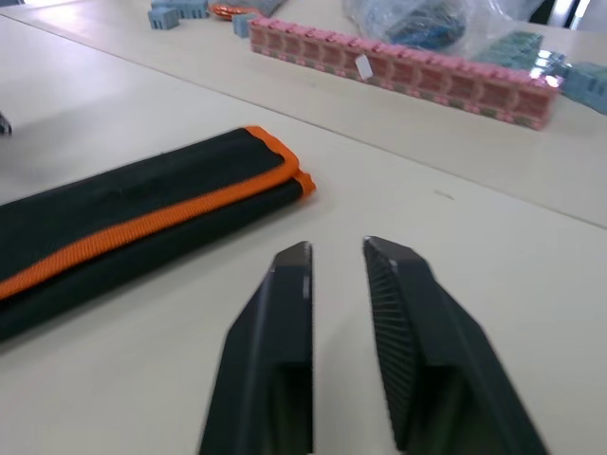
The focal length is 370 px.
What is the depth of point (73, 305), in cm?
14.7
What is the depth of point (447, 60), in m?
0.296
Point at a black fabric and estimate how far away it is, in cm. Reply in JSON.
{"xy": [81, 283], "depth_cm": 14.7}
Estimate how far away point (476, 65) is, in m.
0.285
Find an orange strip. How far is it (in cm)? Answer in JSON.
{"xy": [112, 237], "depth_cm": 15.6}
